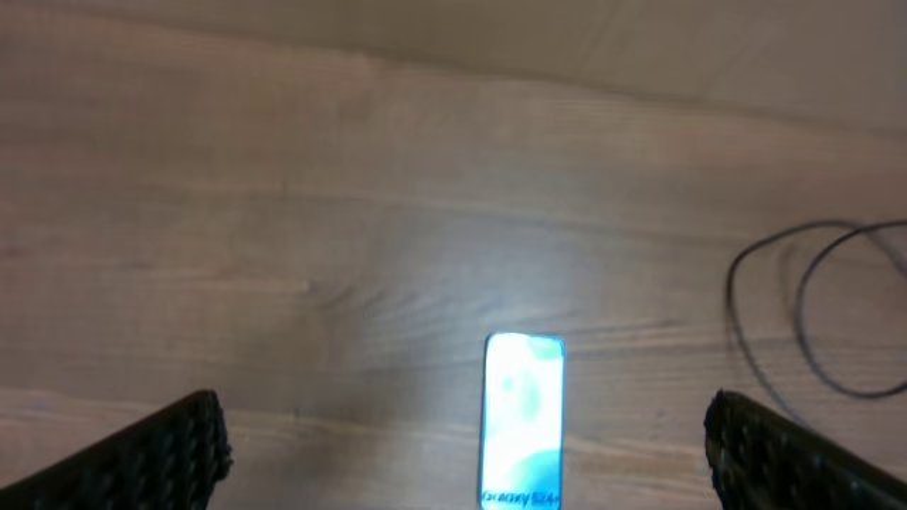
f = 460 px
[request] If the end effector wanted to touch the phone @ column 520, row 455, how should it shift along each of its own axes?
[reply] 6.0 cm right, 27.7 cm down, 22.7 cm forward
